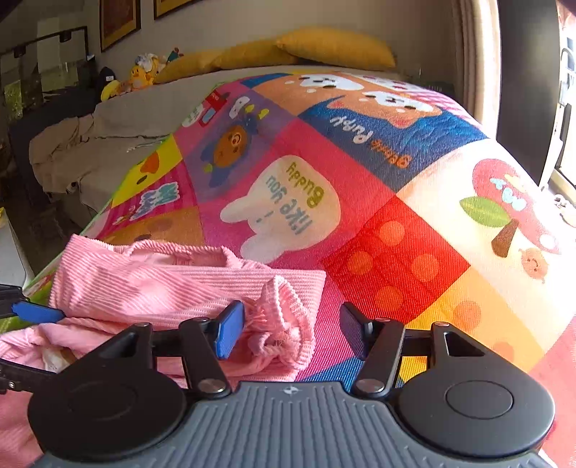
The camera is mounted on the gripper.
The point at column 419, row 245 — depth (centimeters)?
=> About 20.4 centimeters
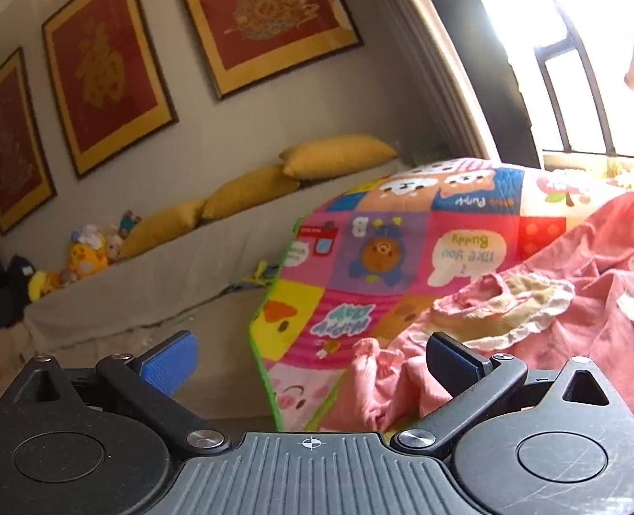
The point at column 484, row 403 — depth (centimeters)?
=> About 7.4 centimeters
